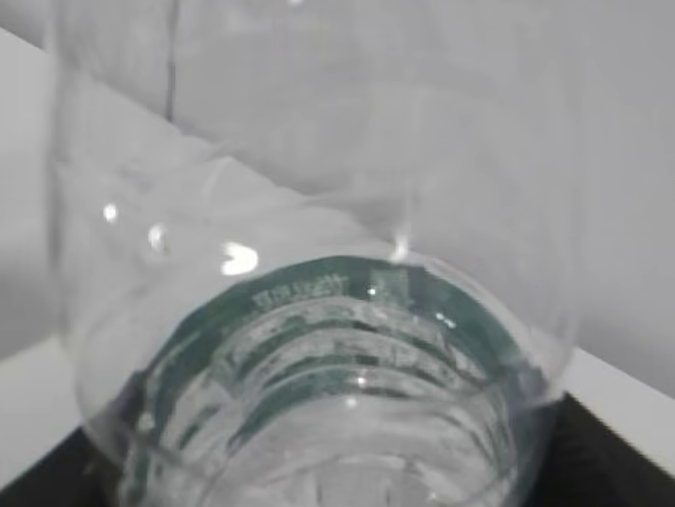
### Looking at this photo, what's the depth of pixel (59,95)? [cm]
Estimated at 49.0 cm.

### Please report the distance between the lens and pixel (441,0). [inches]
Its depth is about 14.7 in.

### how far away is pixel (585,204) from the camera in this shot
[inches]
Pixel (585,204) sits about 14.4 in away.

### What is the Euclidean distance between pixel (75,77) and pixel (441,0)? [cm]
Somewhere around 26.5 cm.

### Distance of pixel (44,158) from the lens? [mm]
Looks like 440 mm.

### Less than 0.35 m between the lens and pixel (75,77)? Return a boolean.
false

